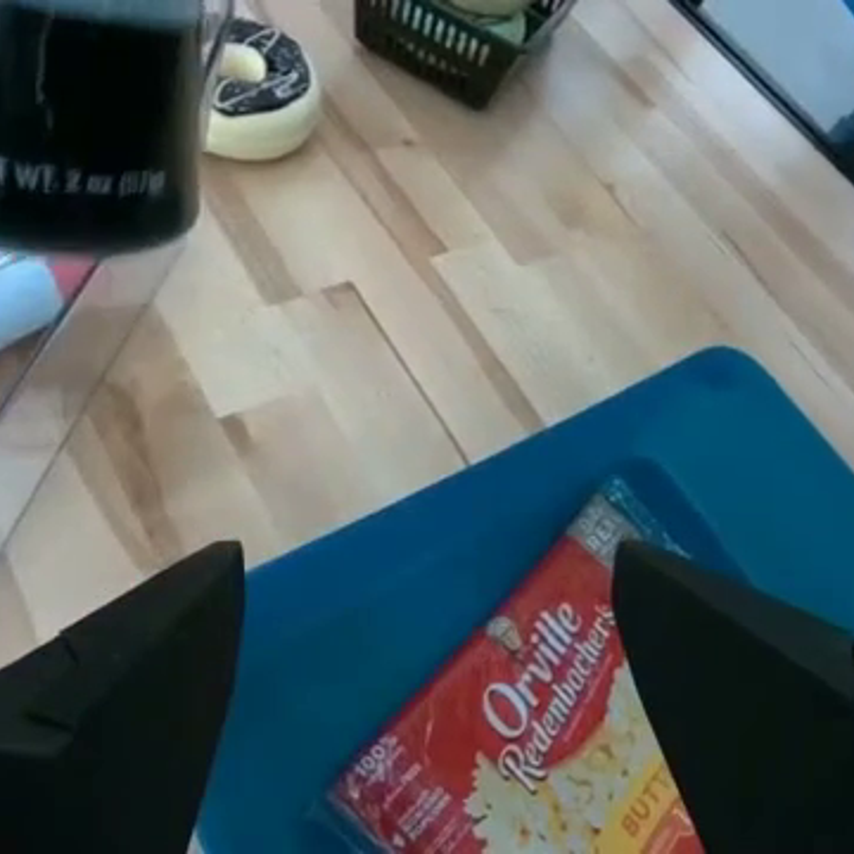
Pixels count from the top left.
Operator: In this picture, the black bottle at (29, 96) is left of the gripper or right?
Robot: The black bottle at (29, 96)? left.
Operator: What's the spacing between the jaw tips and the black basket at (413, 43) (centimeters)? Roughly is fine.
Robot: I estimate 40 cm.
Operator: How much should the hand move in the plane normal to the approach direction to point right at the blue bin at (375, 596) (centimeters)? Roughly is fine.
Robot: The gripper should go 1 cm left and 10 cm down.
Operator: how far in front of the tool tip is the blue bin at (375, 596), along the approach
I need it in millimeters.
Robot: About 146 mm along the axis.
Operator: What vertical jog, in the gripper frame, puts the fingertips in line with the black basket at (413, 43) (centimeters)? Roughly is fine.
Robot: Shift 11 cm up.
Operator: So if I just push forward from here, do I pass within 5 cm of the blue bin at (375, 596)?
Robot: No
